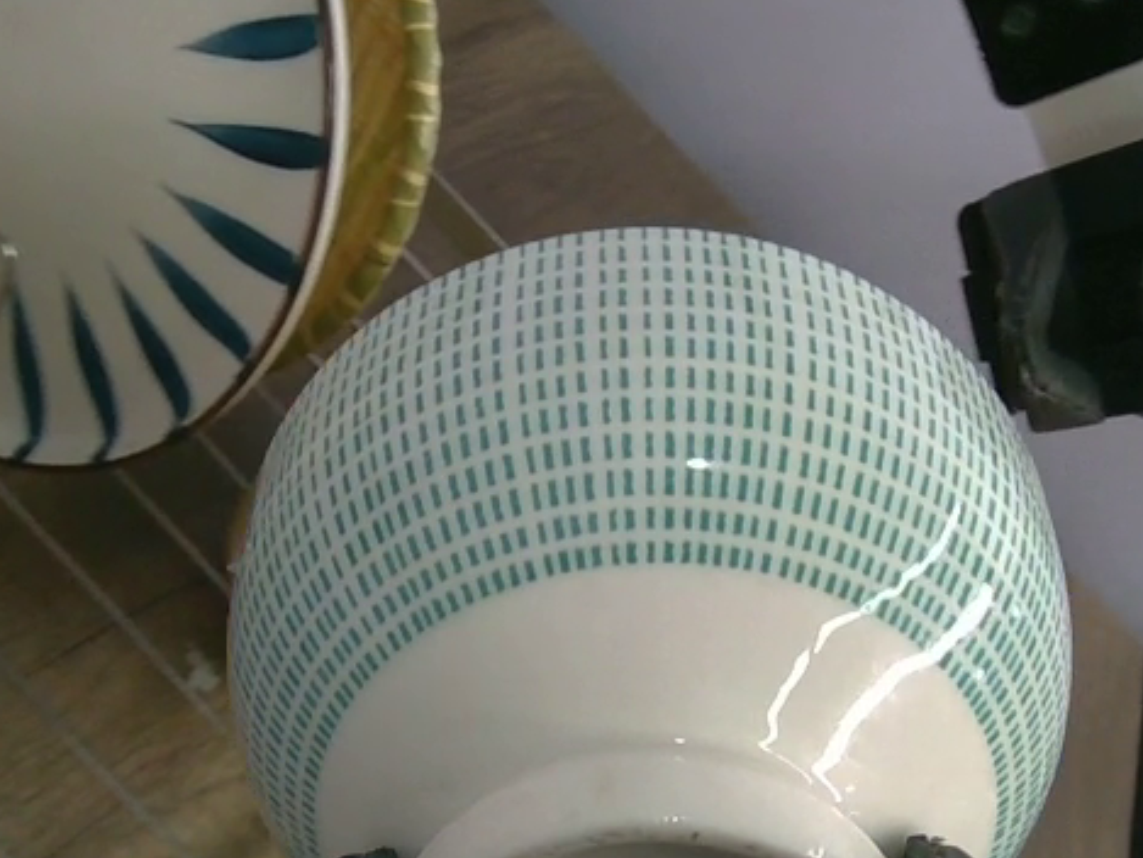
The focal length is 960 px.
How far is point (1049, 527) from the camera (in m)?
0.112
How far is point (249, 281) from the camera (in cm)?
22.9
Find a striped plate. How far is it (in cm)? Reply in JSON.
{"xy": [137, 201], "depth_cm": 23.3}
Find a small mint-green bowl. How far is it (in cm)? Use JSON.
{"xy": [637, 556], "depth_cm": 8.5}
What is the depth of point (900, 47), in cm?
61.2
